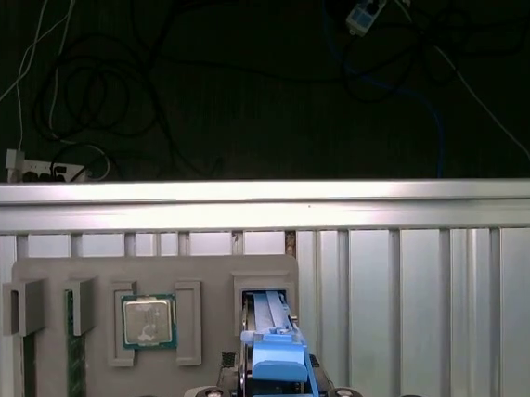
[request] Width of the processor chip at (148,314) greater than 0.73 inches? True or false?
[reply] true
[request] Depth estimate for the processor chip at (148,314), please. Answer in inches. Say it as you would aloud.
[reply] ten inches
